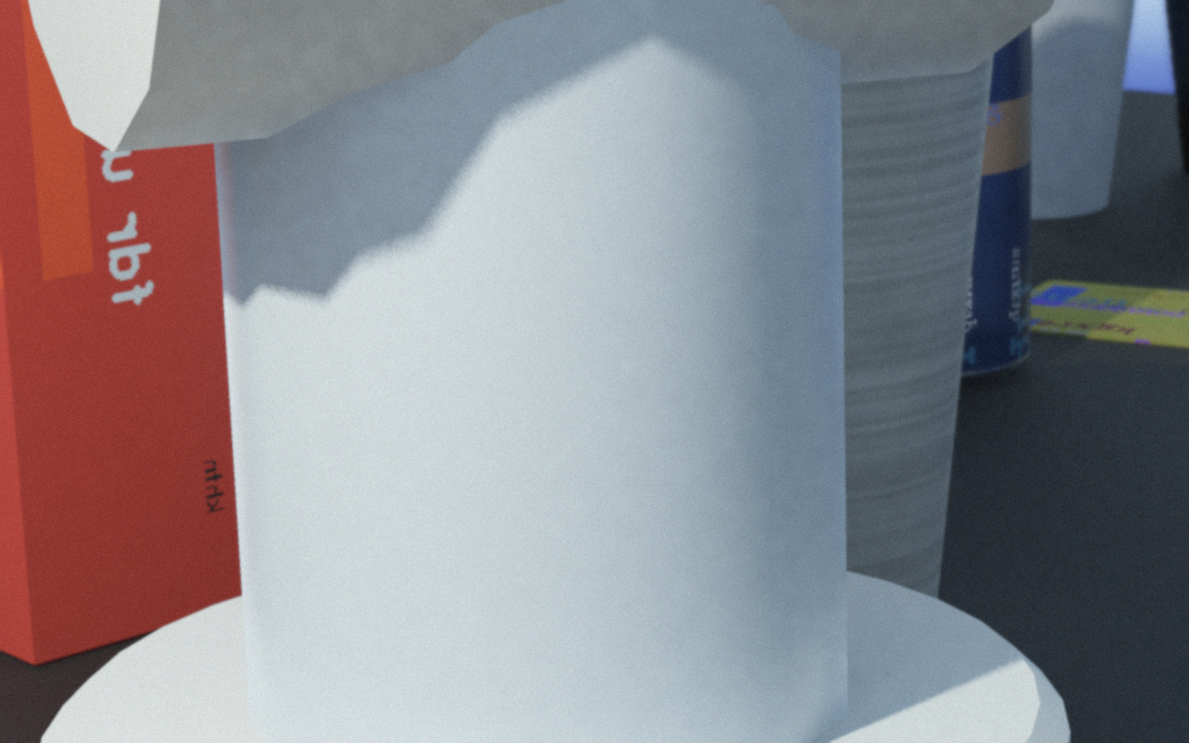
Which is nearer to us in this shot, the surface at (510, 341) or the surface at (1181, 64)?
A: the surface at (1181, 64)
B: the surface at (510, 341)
B
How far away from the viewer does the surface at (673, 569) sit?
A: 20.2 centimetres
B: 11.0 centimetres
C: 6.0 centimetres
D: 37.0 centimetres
D
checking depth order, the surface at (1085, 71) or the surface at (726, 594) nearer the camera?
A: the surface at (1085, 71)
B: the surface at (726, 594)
B
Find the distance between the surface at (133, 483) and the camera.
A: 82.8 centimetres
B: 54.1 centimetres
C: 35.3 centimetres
B
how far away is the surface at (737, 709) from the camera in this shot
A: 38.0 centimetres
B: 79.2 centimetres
A
